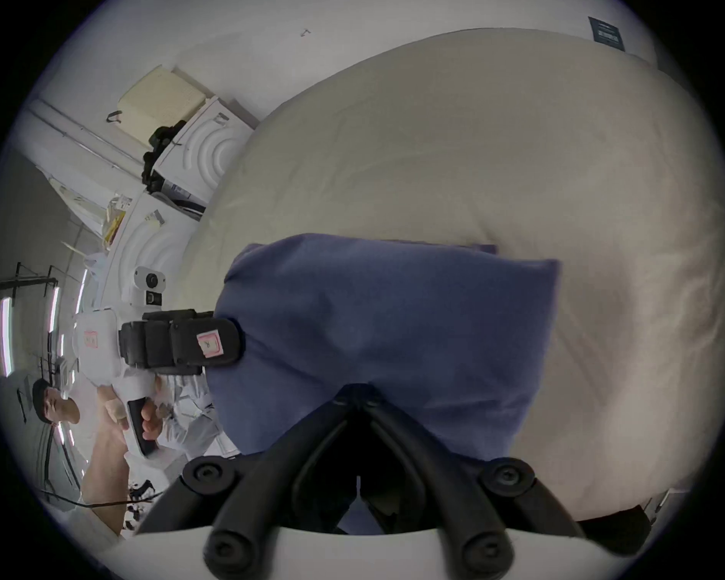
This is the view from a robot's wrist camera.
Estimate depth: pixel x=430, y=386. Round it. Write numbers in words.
ten centimetres
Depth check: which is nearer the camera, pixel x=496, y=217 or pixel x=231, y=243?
pixel x=496, y=217
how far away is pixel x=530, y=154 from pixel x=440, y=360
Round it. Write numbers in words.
nineteen centimetres
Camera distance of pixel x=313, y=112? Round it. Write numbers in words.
forty-two centimetres
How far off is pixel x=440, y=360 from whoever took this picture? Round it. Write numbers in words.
ten centimetres
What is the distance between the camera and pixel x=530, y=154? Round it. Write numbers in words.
twelve centimetres
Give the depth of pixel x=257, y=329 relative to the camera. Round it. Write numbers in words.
fourteen centimetres
